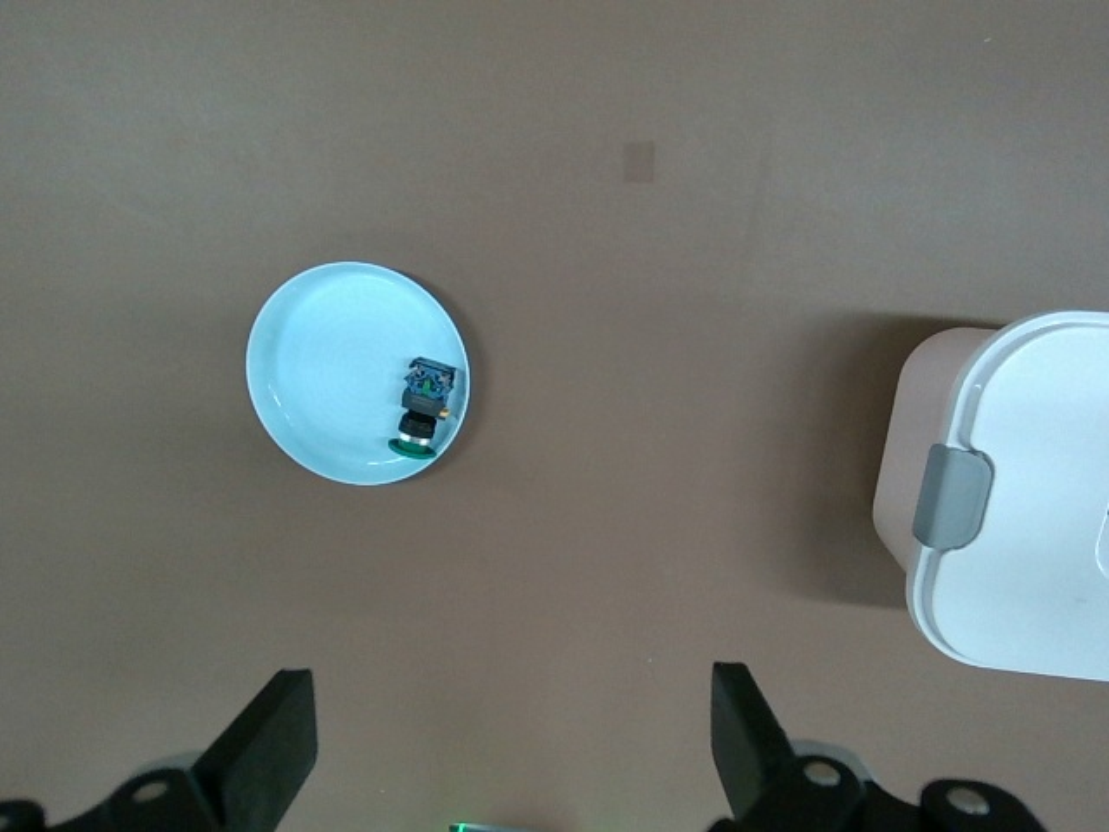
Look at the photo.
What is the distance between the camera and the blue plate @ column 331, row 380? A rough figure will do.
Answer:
approx. 56 cm
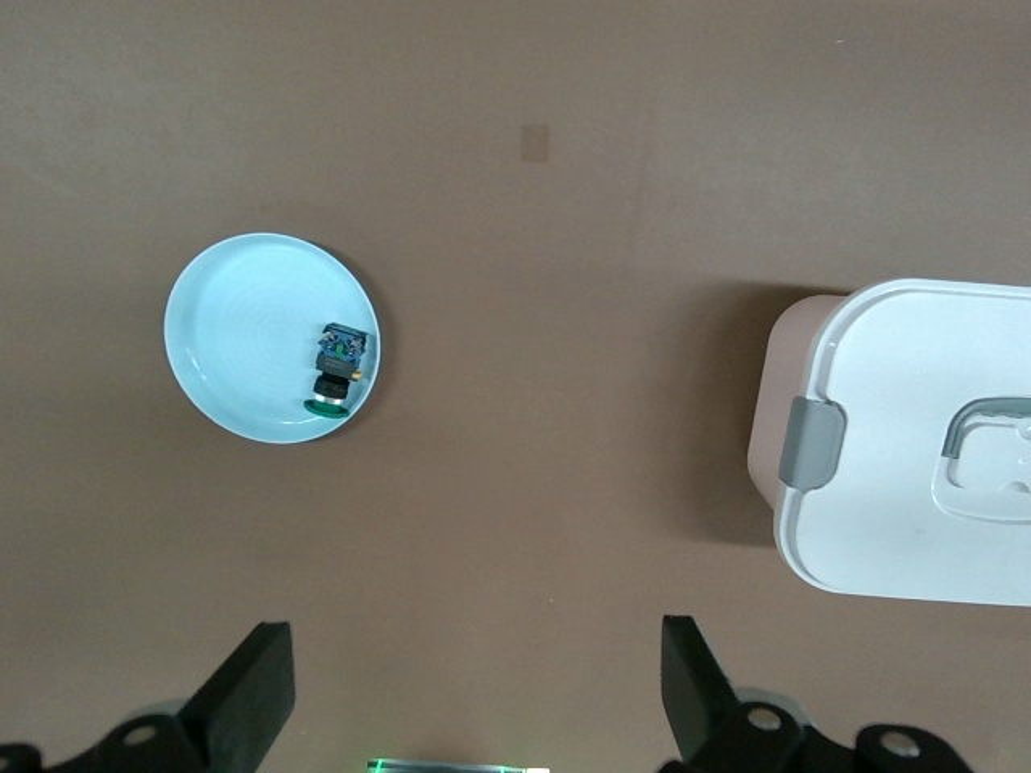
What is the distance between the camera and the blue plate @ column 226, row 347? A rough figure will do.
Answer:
approx. 55 cm
